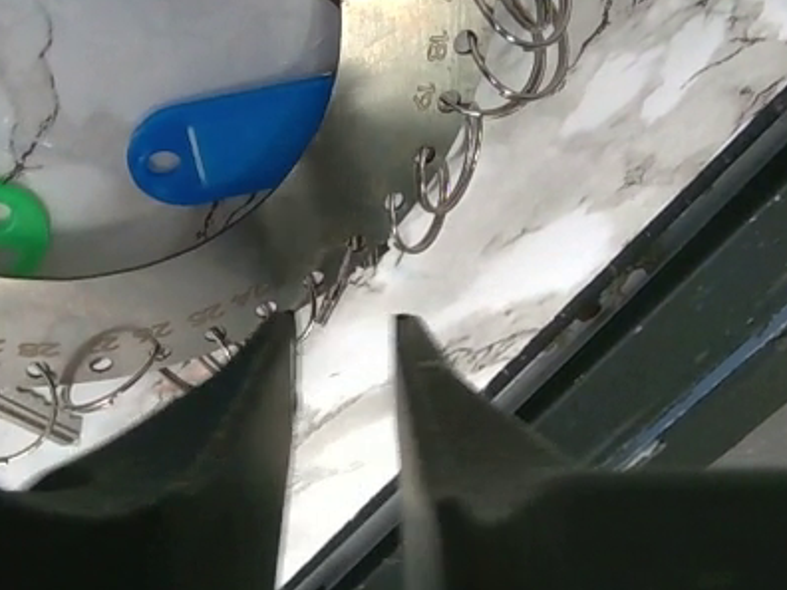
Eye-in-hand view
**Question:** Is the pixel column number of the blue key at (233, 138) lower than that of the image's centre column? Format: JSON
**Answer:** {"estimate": "yes"}

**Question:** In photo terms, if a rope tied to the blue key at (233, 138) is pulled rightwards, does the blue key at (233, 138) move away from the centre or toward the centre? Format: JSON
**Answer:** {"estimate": "toward the centre"}

